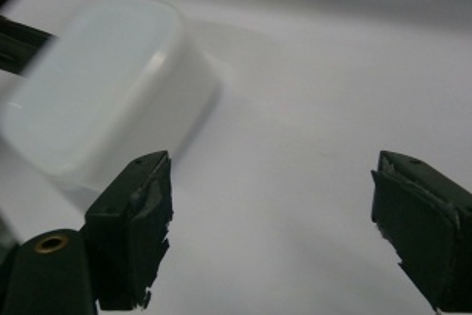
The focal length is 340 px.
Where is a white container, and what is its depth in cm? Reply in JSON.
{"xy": [106, 103], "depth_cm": 19.3}
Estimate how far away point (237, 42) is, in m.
0.25
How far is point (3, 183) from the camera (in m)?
0.28
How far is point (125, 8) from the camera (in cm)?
22.1
